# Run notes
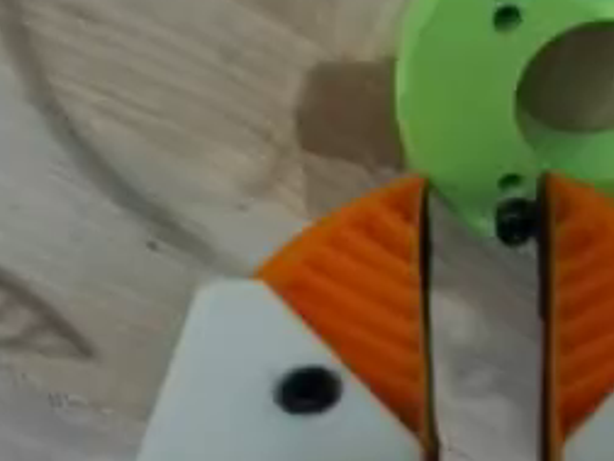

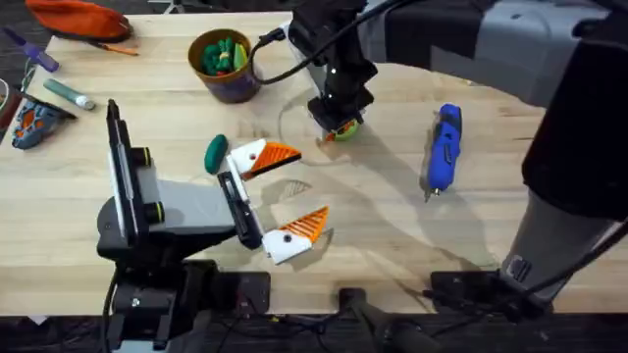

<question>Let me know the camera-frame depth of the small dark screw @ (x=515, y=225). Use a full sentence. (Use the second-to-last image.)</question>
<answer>The small dark screw @ (x=515, y=225) sits 20.3 cm from the camera.</answer>
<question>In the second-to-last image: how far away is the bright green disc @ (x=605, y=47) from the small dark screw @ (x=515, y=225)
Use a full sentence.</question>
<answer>A straight line from the small dark screw @ (x=515, y=225) to the bright green disc @ (x=605, y=47) would be 4.6 cm long.</answer>
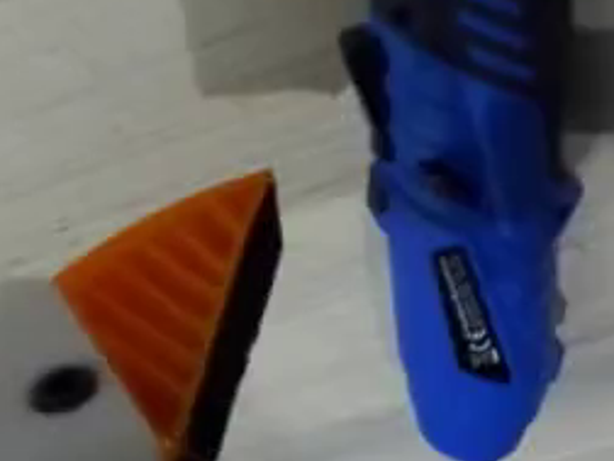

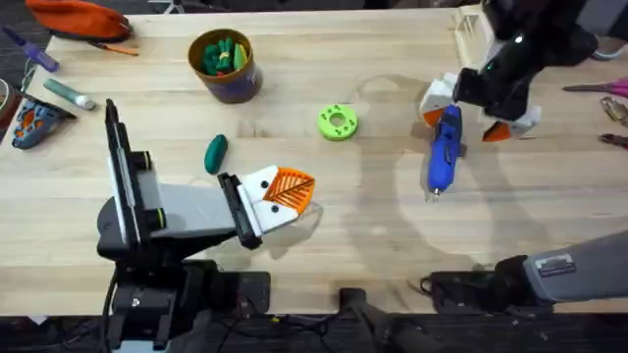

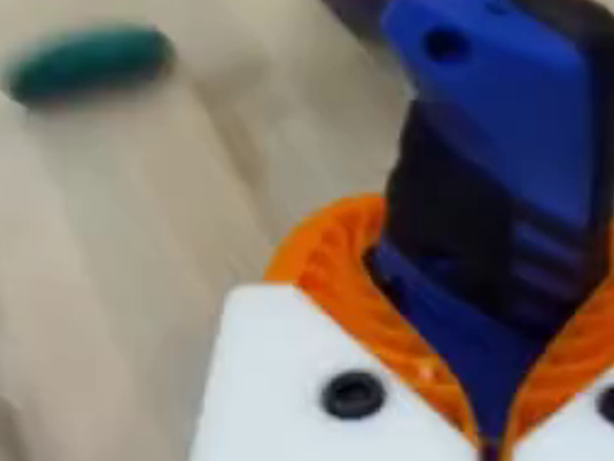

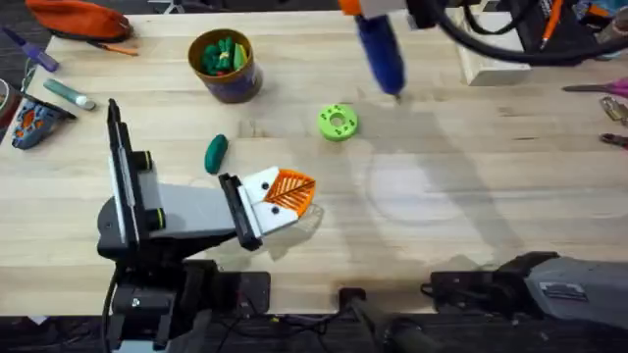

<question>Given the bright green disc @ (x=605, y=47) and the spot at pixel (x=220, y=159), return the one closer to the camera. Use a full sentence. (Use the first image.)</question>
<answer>Comparing the bright green disc @ (x=605, y=47) with the spot at pixel (x=220, y=159), the nearer to the camera is the bright green disc @ (x=605, y=47).</answer>
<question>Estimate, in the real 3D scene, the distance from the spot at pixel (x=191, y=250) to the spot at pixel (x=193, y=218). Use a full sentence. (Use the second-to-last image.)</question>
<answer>The direct distance between the spot at pixel (x=191, y=250) and the spot at pixel (x=193, y=218) works out to 1.8 cm.</answer>
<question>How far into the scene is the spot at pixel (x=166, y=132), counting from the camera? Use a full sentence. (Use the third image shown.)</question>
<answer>Seen from the camera, the spot at pixel (x=166, y=132) lies at a depth of 26.4 cm.</answer>
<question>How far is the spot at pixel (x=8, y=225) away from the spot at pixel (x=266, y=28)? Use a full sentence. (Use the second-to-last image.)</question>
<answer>The distance separating the spot at pixel (x=8, y=225) and the spot at pixel (x=266, y=28) is roughly 18.2 cm.</answer>
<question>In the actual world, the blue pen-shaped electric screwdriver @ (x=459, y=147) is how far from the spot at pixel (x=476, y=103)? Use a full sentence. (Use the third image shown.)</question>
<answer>The actual distance between the blue pen-shaped electric screwdriver @ (x=459, y=147) and the spot at pixel (x=476, y=103) is close to 1.2 cm.</answer>
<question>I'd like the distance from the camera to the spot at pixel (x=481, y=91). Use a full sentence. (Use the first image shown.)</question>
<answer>From the look of it, the spot at pixel (x=481, y=91) is 18.0 cm from the camera.</answer>
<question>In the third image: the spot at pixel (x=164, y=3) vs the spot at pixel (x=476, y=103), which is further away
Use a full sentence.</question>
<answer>Of the pair the spot at pixel (x=164, y=3) and the spot at pixel (x=476, y=103), the one farther out is the spot at pixel (x=164, y=3).</answer>
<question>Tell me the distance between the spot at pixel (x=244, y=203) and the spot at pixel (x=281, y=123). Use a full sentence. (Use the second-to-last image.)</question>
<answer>The direct distance between the spot at pixel (x=244, y=203) and the spot at pixel (x=281, y=123) works out to 5.3 cm.</answer>
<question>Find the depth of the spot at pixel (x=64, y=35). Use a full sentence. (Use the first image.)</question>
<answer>Measured from the camera, the spot at pixel (x=64, y=35) is 21.0 cm away.</answer>
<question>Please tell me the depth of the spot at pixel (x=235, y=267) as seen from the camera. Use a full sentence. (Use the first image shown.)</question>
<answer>Seen from the camera, the spot at pixel (x=235, y=267) lies at a depth of 24.3 cm.</answer>
